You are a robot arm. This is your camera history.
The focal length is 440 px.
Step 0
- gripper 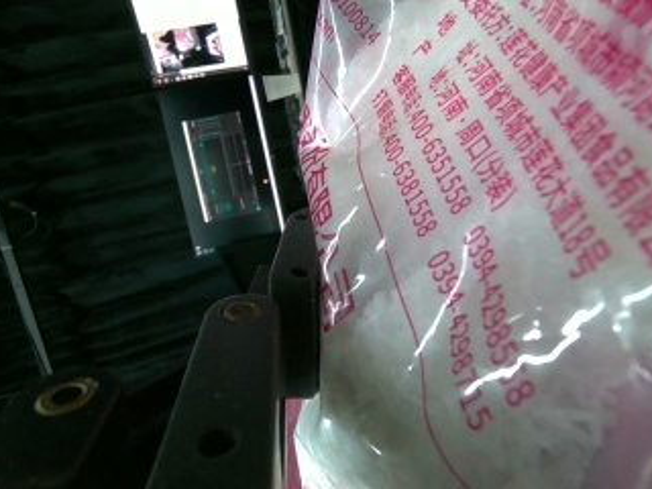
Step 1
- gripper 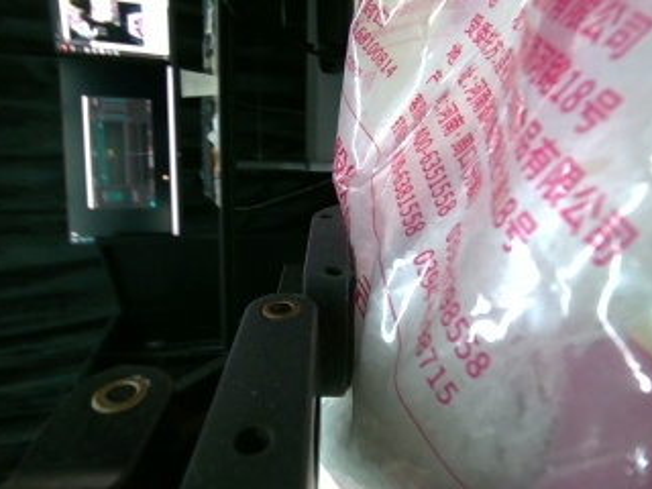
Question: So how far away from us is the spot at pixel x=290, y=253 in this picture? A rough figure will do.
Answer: roughly 1.7 metres

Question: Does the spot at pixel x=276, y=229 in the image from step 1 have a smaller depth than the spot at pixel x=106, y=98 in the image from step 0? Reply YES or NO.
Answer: YES

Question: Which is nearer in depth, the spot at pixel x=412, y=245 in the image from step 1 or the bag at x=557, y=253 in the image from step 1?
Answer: the bag at x=557, y=253 in the image from step 1

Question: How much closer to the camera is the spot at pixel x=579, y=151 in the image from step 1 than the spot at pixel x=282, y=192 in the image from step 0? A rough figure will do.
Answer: 1.6 metres

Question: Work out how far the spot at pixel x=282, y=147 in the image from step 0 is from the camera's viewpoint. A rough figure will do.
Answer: roughly 1.6 metres

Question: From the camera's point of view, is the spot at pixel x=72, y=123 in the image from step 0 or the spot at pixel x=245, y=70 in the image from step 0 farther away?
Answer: the spot at pixel x=72, y=123 in the image from step 0

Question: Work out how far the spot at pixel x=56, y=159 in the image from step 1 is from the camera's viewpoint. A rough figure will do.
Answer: roughly 1.9 metres

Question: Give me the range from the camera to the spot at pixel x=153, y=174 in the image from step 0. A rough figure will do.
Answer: roughly 2.1 metres

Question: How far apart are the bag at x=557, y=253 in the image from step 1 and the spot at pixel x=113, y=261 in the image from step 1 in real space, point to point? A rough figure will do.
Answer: roughly 1.8 metres

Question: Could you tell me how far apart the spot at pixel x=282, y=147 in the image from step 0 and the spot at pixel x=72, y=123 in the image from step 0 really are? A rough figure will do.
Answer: roughly 1.1 metres

